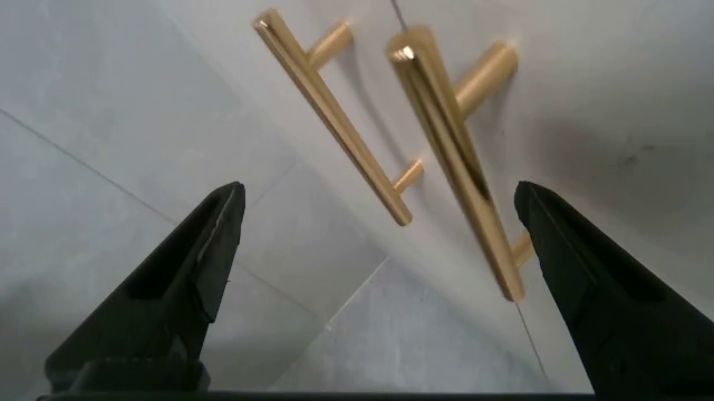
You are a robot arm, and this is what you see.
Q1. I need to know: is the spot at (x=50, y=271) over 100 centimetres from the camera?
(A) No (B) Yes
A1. (A) No

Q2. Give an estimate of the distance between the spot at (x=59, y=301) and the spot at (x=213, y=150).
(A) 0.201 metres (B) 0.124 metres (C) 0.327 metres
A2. (C) 0.327 metres

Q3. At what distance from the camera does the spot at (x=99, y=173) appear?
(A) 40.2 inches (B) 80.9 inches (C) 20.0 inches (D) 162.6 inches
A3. (C) 20.0 inches

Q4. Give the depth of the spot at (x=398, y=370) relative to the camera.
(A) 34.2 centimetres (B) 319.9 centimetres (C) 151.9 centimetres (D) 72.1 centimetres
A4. (D) 72.1 centimetres

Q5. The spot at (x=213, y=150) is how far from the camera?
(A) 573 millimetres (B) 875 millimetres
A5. (A) 573 millimetres

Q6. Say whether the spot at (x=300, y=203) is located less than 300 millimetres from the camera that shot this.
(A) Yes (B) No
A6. (B) No

